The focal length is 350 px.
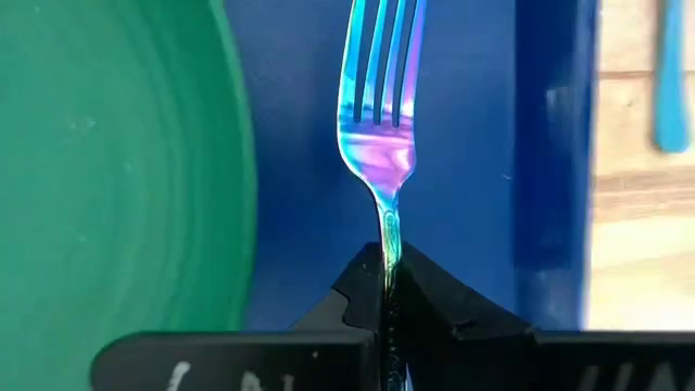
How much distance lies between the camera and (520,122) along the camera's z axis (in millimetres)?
153

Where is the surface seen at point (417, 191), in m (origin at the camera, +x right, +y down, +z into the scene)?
(0.030, -0.003, 0.155)

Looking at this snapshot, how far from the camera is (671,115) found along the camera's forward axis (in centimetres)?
18.2

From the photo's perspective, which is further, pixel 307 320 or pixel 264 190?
pixel 264 190

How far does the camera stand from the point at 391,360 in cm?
8.5

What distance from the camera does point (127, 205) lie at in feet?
0.40

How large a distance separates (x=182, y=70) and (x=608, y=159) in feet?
0.65

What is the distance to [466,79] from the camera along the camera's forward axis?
15.2 centimetres

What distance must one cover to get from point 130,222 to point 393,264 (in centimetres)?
9.4

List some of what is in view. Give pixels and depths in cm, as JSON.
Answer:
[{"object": "tines", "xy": [374, 55], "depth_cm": 11.0}, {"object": "plate", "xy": [109, 163], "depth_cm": 11.7}, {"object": "shiny light-blue fork", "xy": [380, 109], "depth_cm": 10.8}]

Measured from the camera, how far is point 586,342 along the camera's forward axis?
34 millimetres

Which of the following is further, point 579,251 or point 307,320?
point 579,251

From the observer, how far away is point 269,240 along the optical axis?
0.463 ft

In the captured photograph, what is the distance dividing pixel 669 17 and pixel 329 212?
0.621 feet

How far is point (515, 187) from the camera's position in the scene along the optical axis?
15.8 cm

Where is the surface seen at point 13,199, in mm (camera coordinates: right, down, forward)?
(-109, 0, 113)

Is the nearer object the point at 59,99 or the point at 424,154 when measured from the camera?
the point at 59,99

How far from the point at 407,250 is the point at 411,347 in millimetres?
27
